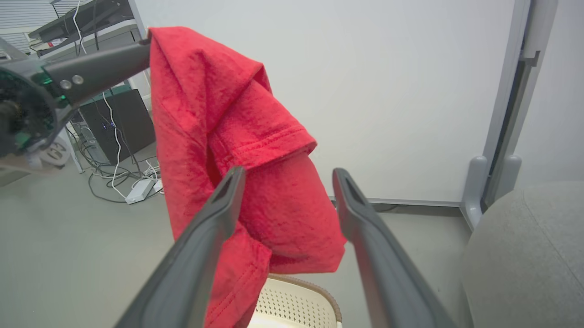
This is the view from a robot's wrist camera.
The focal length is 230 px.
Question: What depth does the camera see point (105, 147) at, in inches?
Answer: Its depth is about 61.7 inches.

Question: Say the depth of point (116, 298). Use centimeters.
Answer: Depth: 67.2 centimeters.

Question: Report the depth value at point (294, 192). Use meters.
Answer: Estimated at 0.157 meters.

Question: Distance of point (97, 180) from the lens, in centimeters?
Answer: Depth: 148.4 centimeters.

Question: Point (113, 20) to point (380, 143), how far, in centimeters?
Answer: I get 111.2 centimeters.

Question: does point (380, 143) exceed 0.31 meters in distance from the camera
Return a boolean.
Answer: True

